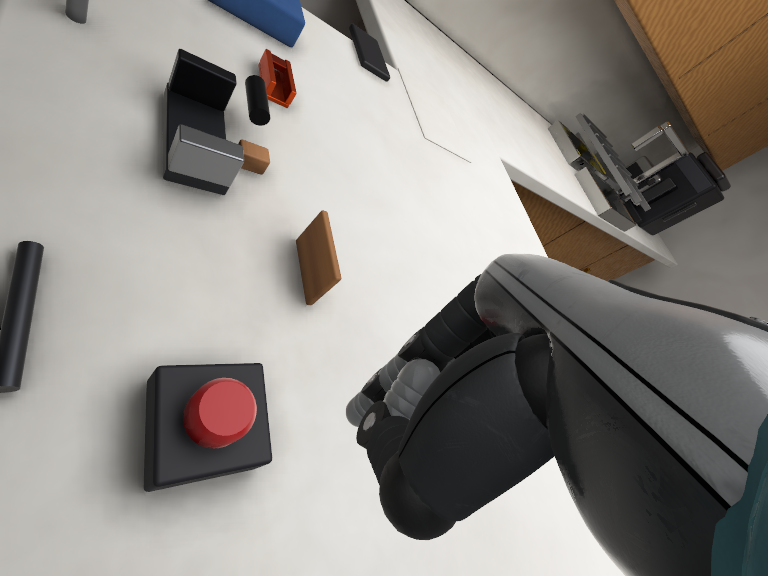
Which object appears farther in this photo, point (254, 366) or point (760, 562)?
point (254, 366)

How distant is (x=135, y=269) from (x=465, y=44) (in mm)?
1840

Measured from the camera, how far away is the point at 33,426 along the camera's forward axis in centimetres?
26.8

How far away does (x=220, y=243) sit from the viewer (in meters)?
0.436

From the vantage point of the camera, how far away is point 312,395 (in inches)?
16.50

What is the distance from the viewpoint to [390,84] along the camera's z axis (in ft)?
3.227

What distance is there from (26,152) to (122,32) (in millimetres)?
253

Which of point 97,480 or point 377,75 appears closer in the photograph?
point 97,480

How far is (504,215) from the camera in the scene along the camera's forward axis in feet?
3.482

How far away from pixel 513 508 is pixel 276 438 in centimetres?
37.4

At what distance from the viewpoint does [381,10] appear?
4.036ft

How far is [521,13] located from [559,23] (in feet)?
0.731

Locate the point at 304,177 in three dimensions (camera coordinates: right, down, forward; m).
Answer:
(-0.125, -0.173, 0.587)

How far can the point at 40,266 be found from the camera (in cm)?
30.7

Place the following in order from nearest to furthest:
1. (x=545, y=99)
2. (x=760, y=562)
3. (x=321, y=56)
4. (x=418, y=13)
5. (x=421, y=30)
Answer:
(x=760, y=562) → (x=321, y=56) → (x=421, y=30) → (x=418, y=13) → (x=545, y=99)

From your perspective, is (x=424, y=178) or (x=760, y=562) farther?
(x=424, y=178)

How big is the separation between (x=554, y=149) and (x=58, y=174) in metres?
2.129

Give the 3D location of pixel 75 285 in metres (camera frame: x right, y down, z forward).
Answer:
(-0.268, -0.002, 0.325)

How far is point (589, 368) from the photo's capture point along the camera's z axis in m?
0.065

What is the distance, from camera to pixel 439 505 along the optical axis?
0.287ft

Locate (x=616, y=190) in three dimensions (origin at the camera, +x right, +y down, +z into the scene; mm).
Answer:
(1502, -630, 2414)

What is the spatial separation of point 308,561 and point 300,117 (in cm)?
63.7

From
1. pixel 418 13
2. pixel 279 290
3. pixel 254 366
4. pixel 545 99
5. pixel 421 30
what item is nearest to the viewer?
pixel 254 366
